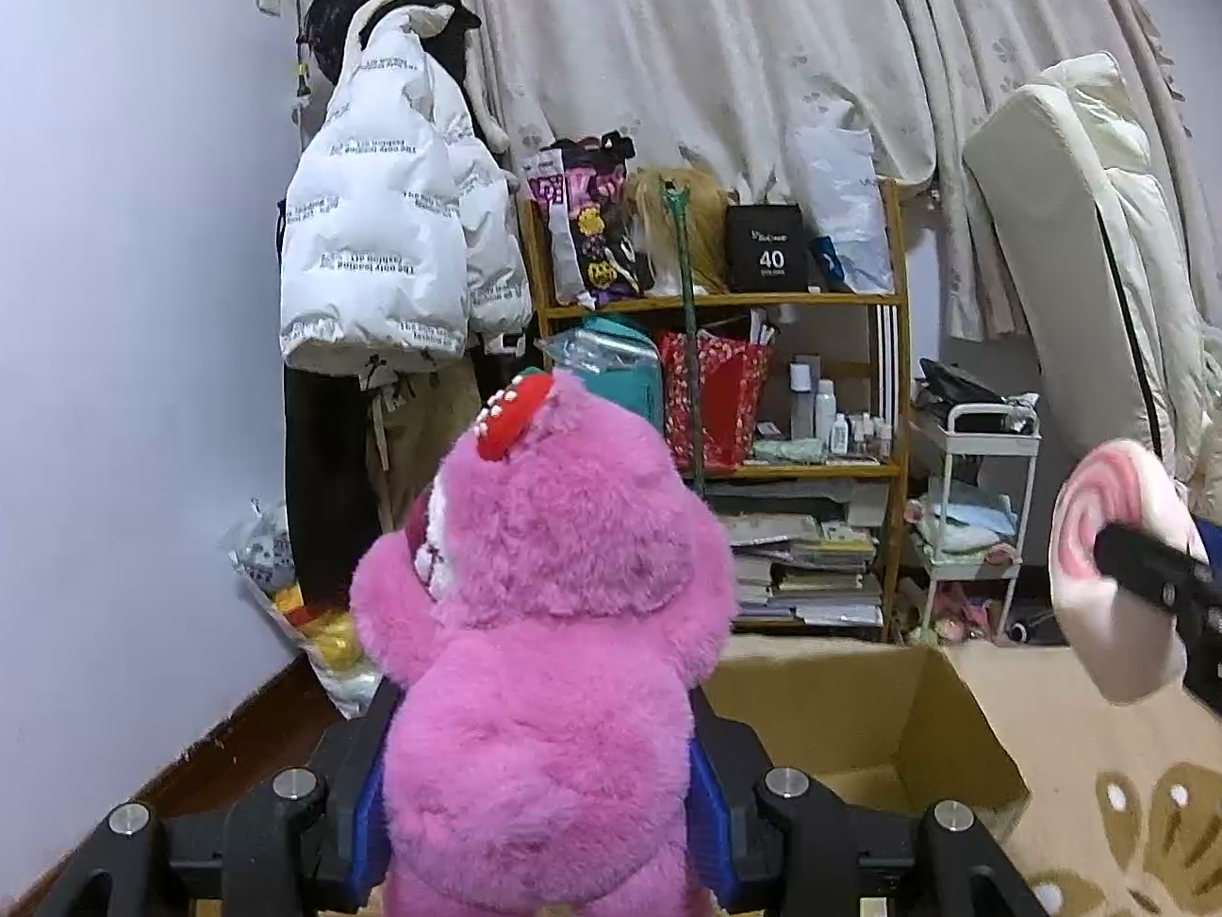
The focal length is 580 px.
1. Let's figure out how wide the fluffy pink bear plush is.
5.7cm
2. depth of the box
33.5cm
